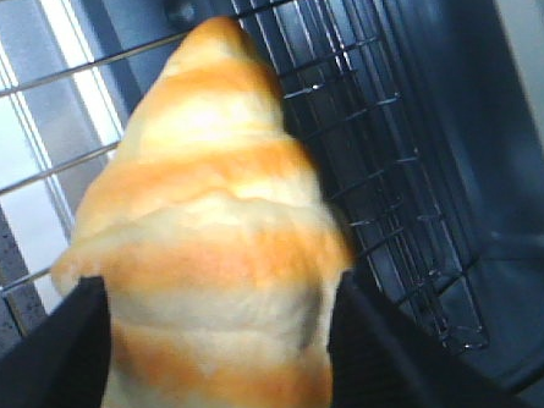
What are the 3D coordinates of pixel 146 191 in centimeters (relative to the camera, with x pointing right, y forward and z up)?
(-2.9, 13.5, 0.3)

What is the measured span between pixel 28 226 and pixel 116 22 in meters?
0.08

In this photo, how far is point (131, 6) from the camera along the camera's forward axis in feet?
0.69

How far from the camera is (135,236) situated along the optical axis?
129mm

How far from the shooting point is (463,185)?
30.9 centimetres

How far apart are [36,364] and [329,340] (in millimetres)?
66

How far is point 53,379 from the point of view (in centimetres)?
8.0

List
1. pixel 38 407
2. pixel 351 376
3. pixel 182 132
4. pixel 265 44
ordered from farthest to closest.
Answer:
pixel 265 44 > pixel 182 132 > pixel 351 376 > pixel 38 407

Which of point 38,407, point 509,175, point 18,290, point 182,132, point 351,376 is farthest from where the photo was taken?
point 509,175

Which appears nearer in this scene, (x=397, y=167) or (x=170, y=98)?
(x=170, y=98)

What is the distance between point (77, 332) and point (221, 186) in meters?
0.06

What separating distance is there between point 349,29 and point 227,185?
0.560 ft

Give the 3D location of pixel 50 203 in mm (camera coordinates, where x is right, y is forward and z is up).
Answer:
(-72, 192, 0)

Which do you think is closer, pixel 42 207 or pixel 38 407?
pixel 38 407

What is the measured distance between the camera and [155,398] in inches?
5.20

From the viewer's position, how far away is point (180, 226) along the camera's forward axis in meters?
0.13

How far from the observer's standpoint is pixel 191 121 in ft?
0.47

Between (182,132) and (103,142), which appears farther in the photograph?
(103,142)

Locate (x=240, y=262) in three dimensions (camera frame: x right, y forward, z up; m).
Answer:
(-0.007, 0.128, -0.012)

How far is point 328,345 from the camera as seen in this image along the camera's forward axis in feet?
0.47

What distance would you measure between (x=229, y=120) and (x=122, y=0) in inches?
3.72

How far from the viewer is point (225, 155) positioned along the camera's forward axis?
0.459 ft

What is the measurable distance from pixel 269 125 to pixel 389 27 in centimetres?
16.2
